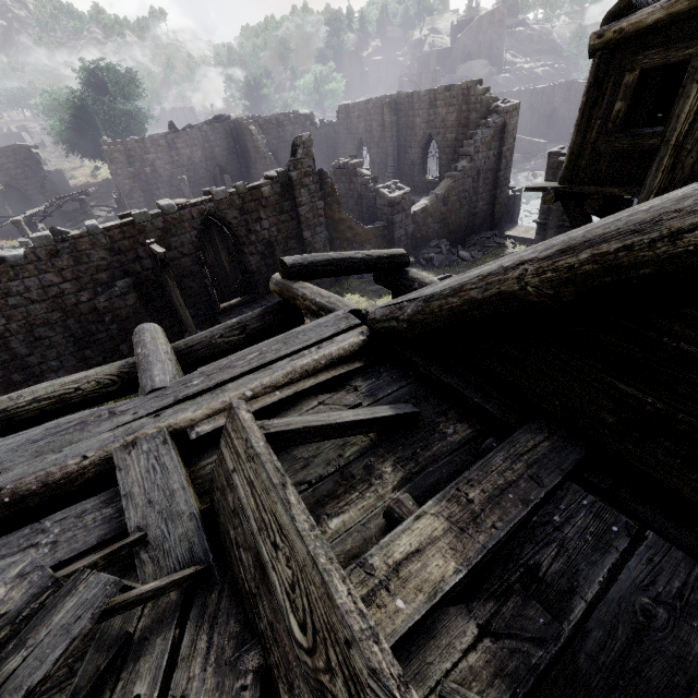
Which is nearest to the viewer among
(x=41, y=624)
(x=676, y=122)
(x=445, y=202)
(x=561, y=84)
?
(x=41, y=624)

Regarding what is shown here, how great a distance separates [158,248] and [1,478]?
9.75m

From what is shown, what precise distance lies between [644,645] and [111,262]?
1519 centimetres

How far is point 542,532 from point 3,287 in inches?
602

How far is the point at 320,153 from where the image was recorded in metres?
35.8

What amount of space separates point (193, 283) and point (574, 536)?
15.2 metres

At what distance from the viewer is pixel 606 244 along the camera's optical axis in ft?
5.07

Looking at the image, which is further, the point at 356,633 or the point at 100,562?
the point at 100,562

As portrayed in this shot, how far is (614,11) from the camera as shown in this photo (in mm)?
6305

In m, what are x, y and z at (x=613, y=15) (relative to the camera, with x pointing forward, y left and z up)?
(6.34, -4.80, 6.05)

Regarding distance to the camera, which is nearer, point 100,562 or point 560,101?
point 100,562

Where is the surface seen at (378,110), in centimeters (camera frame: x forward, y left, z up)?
(2900, -249, 1980)

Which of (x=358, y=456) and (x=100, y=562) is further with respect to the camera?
(x=358, y=456)

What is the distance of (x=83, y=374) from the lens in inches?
189

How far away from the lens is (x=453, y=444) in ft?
8.67

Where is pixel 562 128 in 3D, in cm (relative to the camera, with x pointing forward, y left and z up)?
(5244, -3204, 3318)

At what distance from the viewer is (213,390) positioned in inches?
122

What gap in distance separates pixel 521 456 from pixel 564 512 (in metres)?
0.37

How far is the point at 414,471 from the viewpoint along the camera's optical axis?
2.49m

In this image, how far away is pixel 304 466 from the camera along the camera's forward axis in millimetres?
2635

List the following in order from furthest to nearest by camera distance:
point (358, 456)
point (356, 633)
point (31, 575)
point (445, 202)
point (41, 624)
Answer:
point (445, 202), point (358, 456), point (31, 575), point (41, 624), point (356, 633)

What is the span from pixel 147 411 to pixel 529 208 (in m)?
45.9

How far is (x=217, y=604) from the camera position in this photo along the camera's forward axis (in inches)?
69.5
